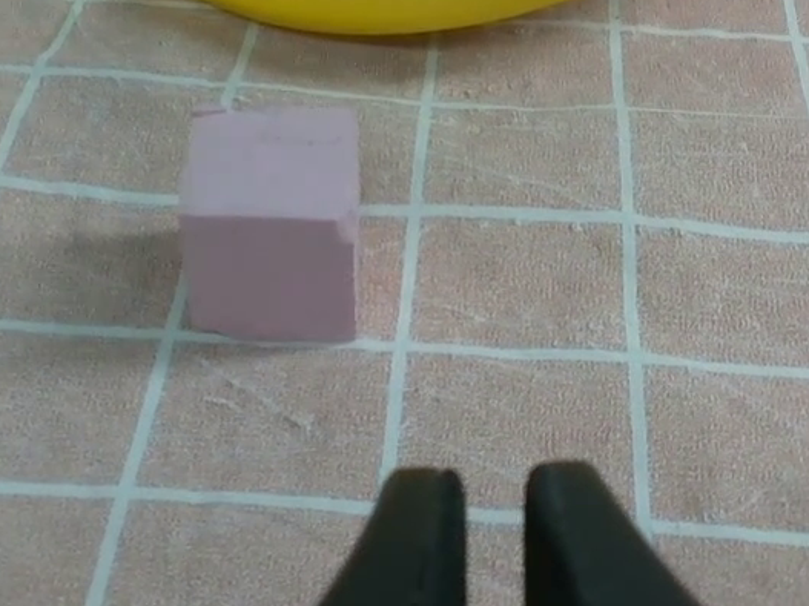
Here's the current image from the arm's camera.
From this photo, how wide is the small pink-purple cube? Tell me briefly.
Best guess: 34mm.
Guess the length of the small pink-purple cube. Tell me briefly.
It comes to about 47mm.
